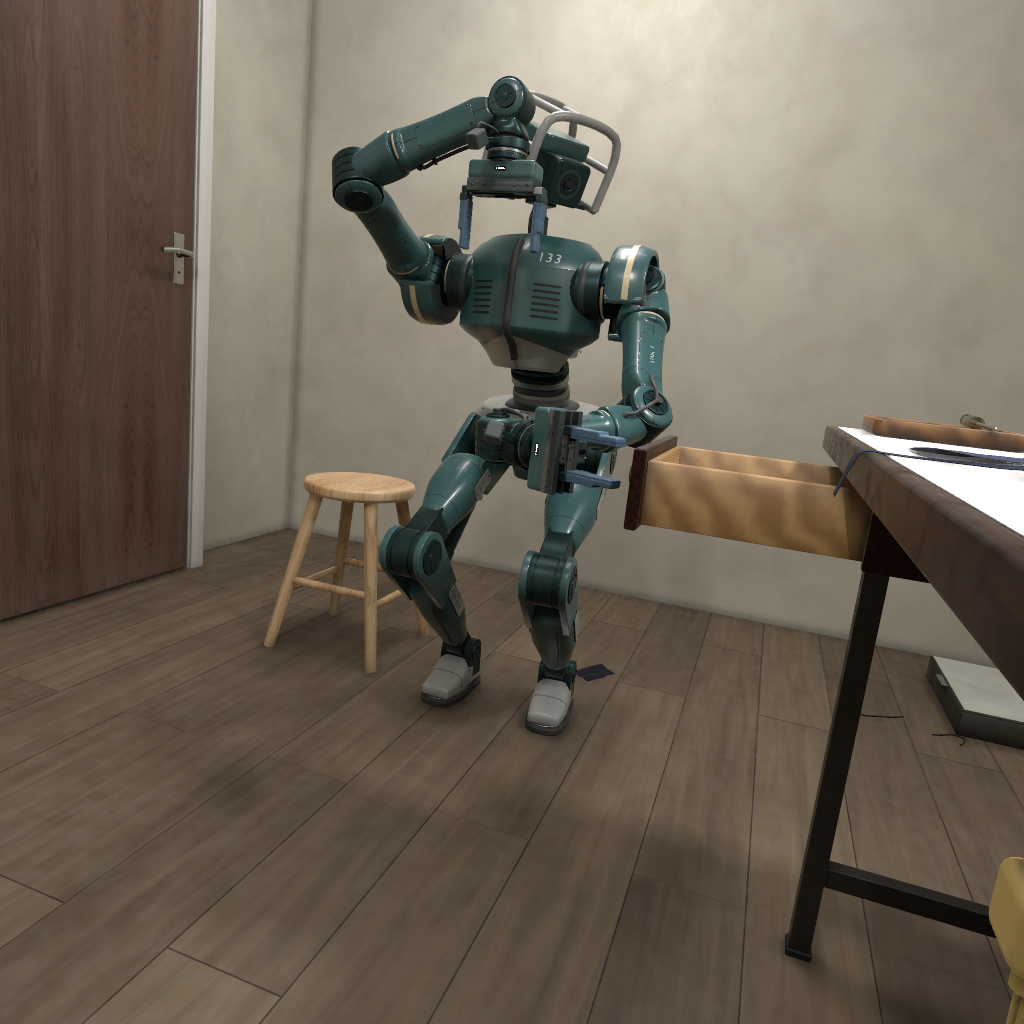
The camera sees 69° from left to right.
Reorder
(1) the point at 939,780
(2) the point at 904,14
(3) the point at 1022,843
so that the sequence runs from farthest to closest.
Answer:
(2) the point at 904,14 → (1) the point at 939,780 → (3) the point at 1022,843

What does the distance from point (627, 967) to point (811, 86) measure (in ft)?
8.116

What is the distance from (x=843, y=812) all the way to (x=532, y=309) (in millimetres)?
1157

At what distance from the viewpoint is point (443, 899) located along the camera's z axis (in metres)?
1.118

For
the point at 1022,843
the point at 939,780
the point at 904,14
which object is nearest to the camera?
the point at 1022,843

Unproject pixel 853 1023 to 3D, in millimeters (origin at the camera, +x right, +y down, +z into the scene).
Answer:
(448, 670, 975)

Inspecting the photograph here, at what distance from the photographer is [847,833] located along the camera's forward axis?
1.400 m

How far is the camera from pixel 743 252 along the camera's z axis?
8.070 ft

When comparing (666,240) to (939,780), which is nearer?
(939,780)

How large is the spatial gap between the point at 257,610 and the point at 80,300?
97.6 cm

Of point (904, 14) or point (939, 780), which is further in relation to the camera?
point (904, 14)

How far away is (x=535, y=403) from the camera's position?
1660mm

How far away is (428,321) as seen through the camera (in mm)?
1553

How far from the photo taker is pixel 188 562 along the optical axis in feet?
8.340

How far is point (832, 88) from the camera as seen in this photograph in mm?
2305

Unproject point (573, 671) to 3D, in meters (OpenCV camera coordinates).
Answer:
(0.143, 0.371, 1.729)

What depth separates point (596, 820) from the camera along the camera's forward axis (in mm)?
1357

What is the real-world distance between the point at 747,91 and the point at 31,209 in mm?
2105

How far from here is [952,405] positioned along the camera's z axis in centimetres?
232.5

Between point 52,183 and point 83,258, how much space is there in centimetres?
18.9

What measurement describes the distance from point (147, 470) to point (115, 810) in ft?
4.350

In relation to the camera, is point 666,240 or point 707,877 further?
point 666,240

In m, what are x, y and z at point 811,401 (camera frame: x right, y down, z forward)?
(0.990, -0.365, 2.458)
